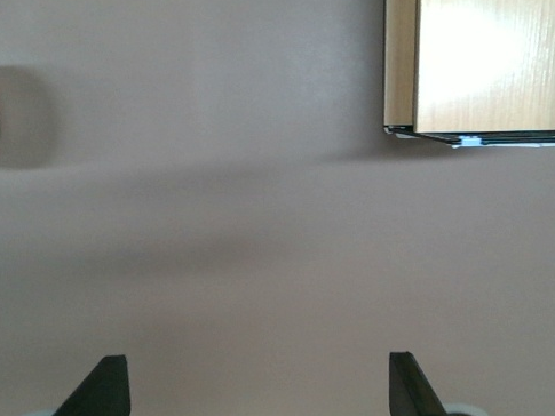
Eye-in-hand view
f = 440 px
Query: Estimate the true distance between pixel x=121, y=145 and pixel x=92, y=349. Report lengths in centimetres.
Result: 31.4 centimetres
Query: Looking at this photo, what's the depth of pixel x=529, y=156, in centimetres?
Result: 59.8 centimetres
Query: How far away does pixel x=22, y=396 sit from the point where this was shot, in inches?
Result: 27.3 inches
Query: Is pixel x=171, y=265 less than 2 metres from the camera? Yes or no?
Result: yes
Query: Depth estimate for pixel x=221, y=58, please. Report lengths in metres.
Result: 0.575 metres
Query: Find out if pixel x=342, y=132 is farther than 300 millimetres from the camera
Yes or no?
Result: yes
